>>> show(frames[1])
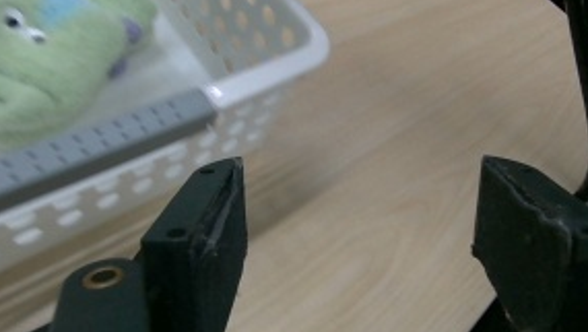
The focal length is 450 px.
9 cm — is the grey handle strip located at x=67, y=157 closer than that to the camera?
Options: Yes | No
No

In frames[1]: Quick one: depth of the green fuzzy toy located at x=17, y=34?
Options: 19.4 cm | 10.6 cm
19.4 cm

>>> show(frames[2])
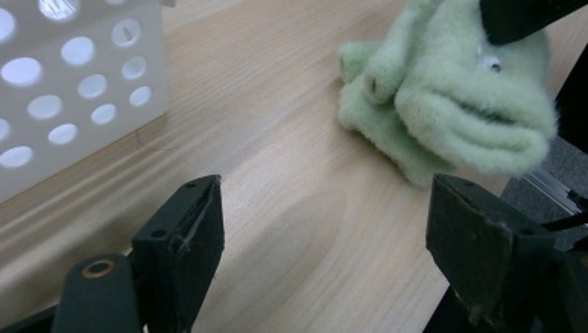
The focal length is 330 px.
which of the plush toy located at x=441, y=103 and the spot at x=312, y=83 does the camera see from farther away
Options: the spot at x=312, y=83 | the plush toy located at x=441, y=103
the spot at x=312, y=83

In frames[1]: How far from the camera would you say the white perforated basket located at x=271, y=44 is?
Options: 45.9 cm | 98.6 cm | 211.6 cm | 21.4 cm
21.4 cm

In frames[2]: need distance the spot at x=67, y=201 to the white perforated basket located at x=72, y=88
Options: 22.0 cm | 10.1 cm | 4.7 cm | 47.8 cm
4.7 cm

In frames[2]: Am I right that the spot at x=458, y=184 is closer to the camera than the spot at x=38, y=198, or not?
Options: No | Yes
Yes

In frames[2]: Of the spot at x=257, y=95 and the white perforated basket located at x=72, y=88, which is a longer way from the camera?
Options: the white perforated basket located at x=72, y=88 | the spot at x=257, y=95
the spot at x=257, y=95

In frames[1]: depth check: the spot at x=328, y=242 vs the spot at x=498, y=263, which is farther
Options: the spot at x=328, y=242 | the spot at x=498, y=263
the spot at x=328, y=242

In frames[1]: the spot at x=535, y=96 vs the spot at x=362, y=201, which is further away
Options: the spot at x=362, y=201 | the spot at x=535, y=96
the spot at x=535, y=96

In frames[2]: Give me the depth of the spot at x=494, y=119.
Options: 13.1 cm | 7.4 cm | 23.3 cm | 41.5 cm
13.1 cm

